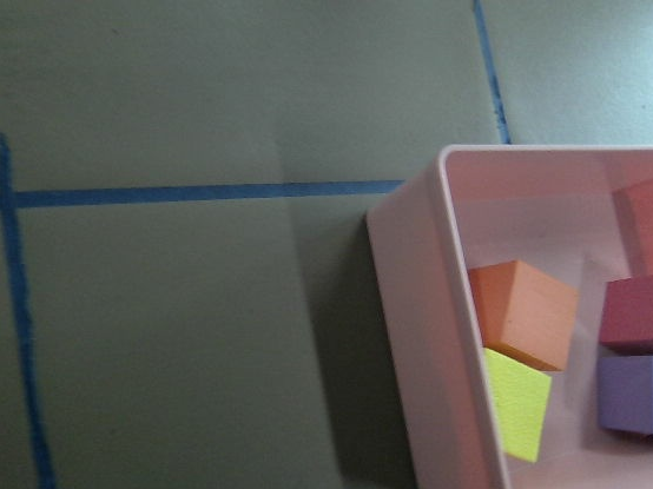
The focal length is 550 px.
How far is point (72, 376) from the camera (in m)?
0.323
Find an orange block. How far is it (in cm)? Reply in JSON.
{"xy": [526, 306], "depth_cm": 38.4}
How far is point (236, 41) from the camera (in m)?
0.396
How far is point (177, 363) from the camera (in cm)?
34.7
